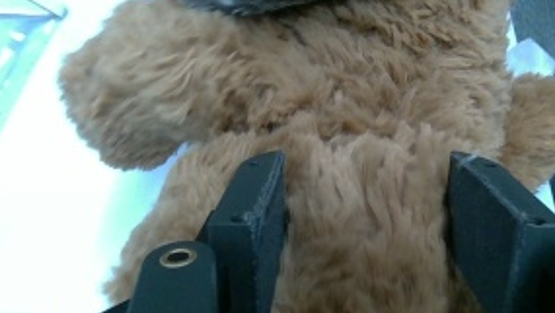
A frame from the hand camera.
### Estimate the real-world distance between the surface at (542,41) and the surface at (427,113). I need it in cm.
Approx. 114.9 centimeters.

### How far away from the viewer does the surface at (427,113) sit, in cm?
Approx. 12.1 centimeters.

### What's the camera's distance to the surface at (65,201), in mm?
Approx. 242 millimeters.

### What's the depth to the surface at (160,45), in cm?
Approx. 15.0 centimeters.

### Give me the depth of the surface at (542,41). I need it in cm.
Approx. 102.5 centimeters.

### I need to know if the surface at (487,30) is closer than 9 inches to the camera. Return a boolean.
True

